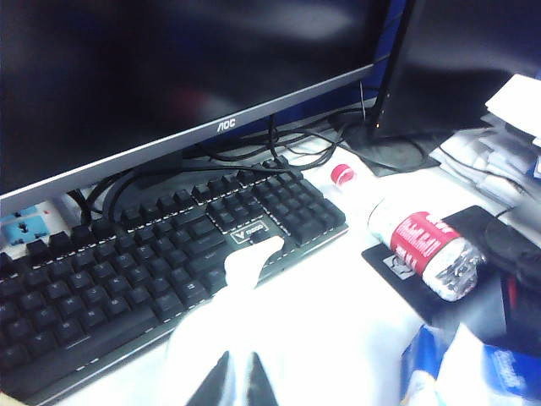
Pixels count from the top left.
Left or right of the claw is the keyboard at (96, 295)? Left
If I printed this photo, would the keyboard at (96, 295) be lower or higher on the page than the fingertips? Higher
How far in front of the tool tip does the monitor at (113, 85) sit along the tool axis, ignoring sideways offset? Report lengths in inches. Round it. Approx. 8in
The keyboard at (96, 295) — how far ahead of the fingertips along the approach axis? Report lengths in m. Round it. Approx. 0.18m
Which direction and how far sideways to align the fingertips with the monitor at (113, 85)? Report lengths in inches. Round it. Left: 4in
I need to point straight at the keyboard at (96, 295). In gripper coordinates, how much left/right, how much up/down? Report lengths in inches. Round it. Left: 6in and down: 6in
